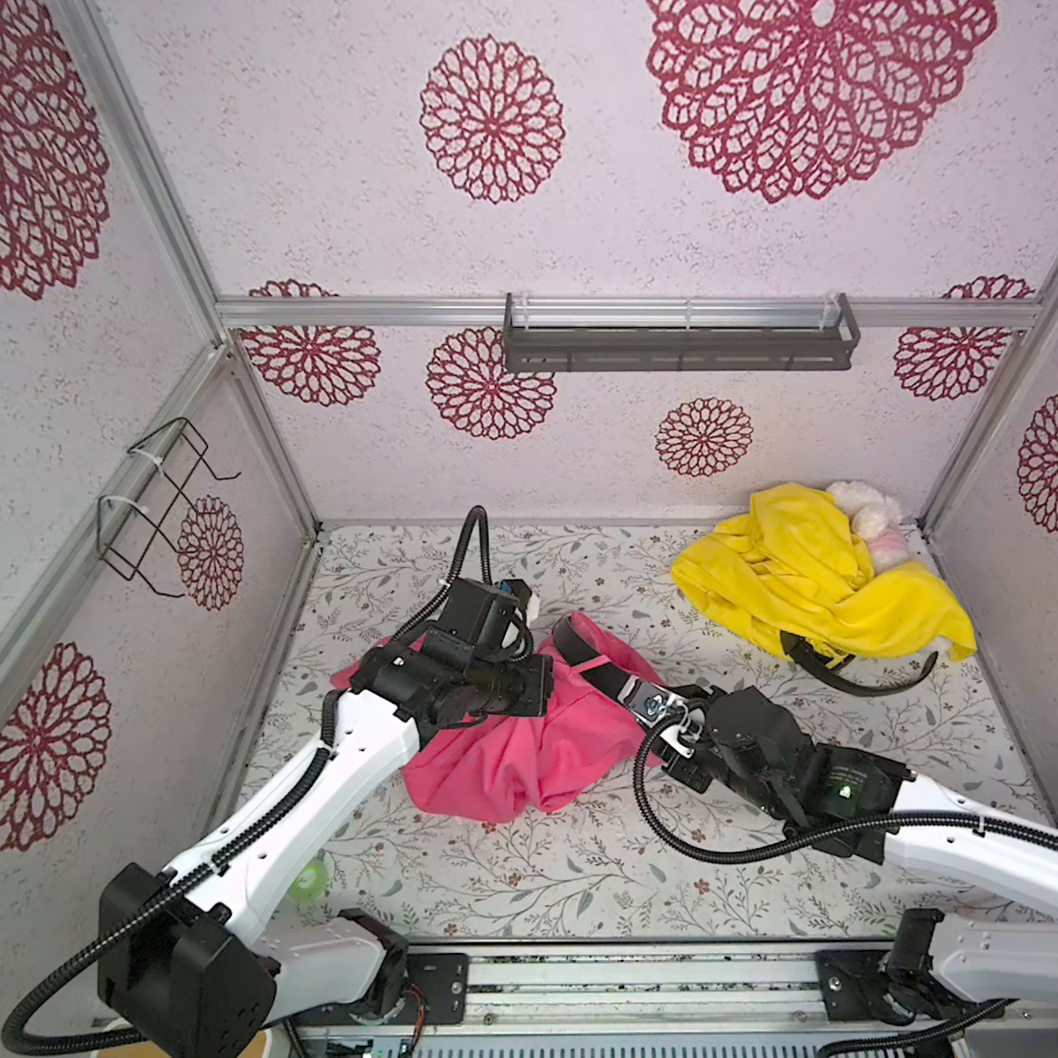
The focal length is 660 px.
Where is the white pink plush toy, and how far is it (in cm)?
(875, 516), 102.5 cm
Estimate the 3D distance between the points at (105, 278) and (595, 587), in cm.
77.2
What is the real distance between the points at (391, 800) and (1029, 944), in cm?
73.3
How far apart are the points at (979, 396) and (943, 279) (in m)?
0.23
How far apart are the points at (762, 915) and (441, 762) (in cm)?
44.4
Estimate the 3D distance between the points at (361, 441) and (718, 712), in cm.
84.4
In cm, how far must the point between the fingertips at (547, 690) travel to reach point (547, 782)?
12.6
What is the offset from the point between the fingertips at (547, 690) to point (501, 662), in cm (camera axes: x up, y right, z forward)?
4.9, -3.8, -12.5
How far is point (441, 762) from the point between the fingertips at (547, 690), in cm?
18.3
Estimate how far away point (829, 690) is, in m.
1.01
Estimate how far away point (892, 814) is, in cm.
50.6
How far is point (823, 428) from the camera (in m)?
1.13
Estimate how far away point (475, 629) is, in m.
0.59
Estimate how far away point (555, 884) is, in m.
0.83
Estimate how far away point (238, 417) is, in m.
1.04
